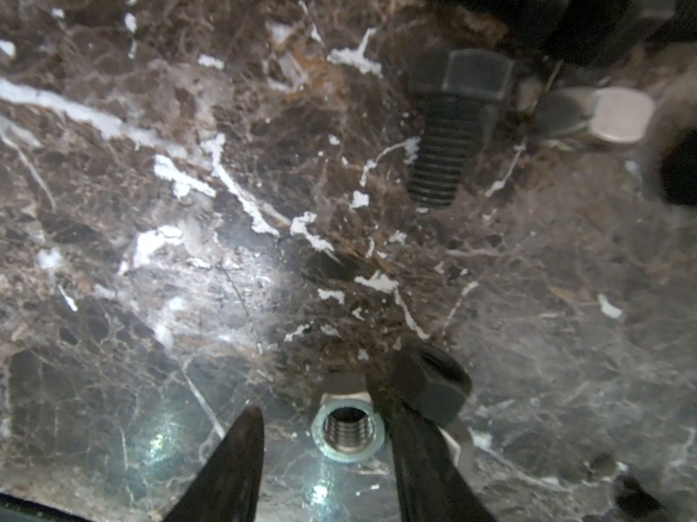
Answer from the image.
The black screw at column 460, row 80 stays put; if you carried the silver nut at column 348, row 432 there, would you move it right or left across the image?
A. left B. right
B
is the silver nut at column 348, row 432 more than 1 cm across
A. No B. Yes
B
If the black screw at column 460, row 80 were slid to the black nut at column 430, row 381, which way would it move in the image, down or up?
A. up B. down
B
To be at the black screw at column 460, row 80, must the silver nut at column 348, row 432 go farther from the camera or closer to it?
A. closer B. farther
A
